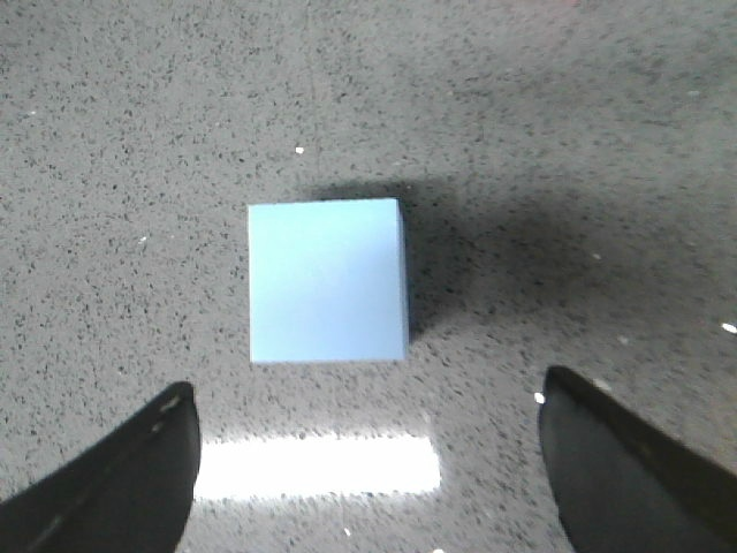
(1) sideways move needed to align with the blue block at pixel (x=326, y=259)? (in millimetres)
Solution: 19 left
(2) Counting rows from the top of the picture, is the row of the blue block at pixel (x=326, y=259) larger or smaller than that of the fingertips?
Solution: smaller
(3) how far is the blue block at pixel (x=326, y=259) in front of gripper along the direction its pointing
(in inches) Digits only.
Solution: 4.3
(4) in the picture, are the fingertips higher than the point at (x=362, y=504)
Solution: yes
